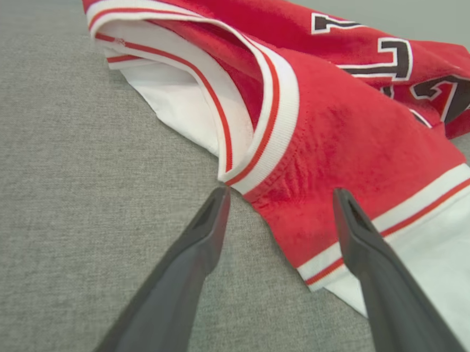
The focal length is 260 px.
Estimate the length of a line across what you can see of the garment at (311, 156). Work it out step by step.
Actual size ~ 13.7 cm
Edge pixels: (273, 234), (376, 29)
Size in pixels = sqrt((376 - 273)**2 + (234 - 29)**2) = 229 px
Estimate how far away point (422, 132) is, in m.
0.133
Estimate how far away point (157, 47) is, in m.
0.167
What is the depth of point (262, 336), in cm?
11.9
